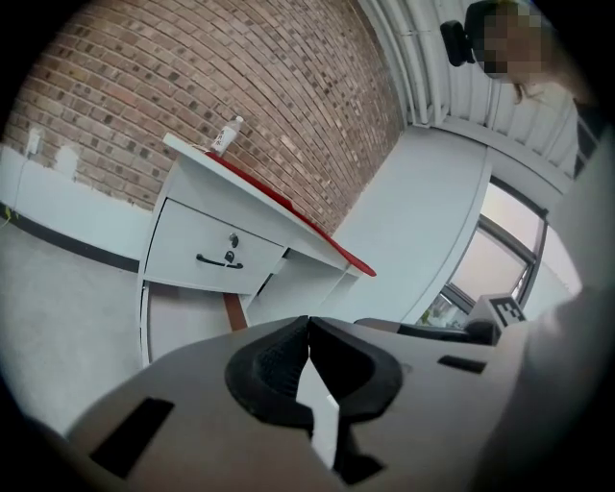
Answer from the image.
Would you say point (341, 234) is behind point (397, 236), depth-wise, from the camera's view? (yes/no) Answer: Yes
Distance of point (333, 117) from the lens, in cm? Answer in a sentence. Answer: From the viewpoint of this photo, point (333, 117) is 83.5 cm away.
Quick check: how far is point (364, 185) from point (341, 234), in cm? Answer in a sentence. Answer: Point (341, 234) lies at a distance from point (364, 185) of about 61.2 cm.
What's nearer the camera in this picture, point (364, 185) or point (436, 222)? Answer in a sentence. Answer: In this photo, of point (364, 185) and point (436, 222), the one closer to the camera is point (436, 222).
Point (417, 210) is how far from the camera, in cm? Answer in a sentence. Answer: The distance between the lens and point (417, 210) is 114.9 cm.
